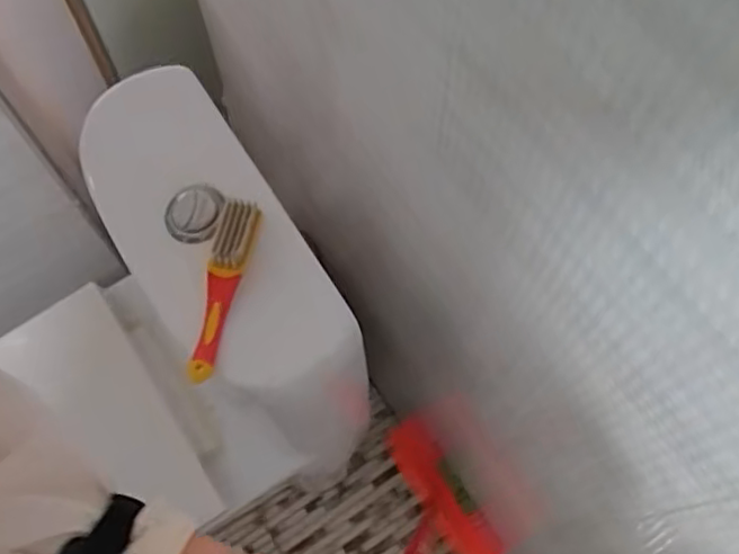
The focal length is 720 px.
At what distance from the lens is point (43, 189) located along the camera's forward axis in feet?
3.047

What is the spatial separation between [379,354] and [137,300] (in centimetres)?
50.0

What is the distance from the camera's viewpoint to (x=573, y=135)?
36.1 cm

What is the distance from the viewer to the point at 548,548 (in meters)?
1.208

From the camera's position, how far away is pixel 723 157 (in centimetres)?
27.8

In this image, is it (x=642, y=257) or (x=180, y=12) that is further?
(x=180, y=12)

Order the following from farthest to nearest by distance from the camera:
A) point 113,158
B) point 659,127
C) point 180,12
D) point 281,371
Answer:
point 180,12
point 113,158
point 281,371
point 659,127

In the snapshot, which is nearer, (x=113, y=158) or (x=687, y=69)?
(x=687, y=69)

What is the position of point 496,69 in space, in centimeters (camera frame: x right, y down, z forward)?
(6.9, -11.3, 38.7)

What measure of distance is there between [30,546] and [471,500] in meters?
0.842

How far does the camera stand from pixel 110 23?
3.829 ft

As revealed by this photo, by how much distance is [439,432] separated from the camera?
1.118 m

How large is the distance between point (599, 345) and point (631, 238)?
0.390 feet

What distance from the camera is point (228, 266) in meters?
0.606

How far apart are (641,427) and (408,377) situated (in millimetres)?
793

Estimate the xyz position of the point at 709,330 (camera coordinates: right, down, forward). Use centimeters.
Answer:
(16.7, 2.6, 35.0)

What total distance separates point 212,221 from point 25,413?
12.03 inches

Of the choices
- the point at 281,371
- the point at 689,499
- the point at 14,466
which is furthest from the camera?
the point at 281,371

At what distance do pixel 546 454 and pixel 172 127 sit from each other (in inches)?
27.17

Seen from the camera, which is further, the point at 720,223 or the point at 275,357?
the point at 275,357

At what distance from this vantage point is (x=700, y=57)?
0.258m

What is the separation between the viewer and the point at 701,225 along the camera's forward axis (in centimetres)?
31.2

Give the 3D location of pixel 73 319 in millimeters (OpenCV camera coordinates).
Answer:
(-385, 55, 942)
